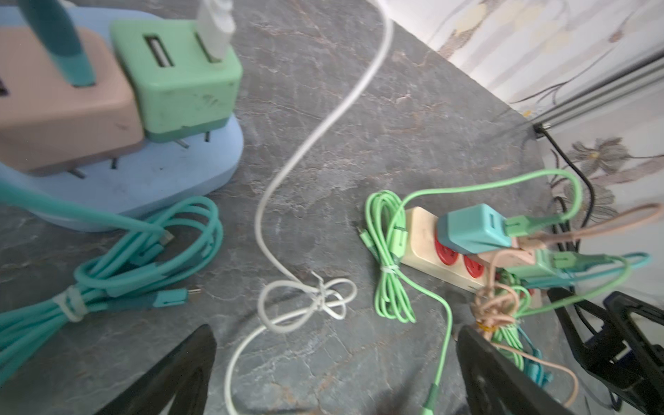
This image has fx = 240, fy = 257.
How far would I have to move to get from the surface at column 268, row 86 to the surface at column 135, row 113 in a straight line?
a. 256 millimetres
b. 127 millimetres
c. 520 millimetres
b
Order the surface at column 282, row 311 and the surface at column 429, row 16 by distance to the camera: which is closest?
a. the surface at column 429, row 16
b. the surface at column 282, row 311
b
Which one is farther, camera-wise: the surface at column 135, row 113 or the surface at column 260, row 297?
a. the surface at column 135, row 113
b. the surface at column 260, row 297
b
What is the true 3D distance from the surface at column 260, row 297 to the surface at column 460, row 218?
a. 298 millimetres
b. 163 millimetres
b
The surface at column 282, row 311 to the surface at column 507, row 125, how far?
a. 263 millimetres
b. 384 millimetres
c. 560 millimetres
c
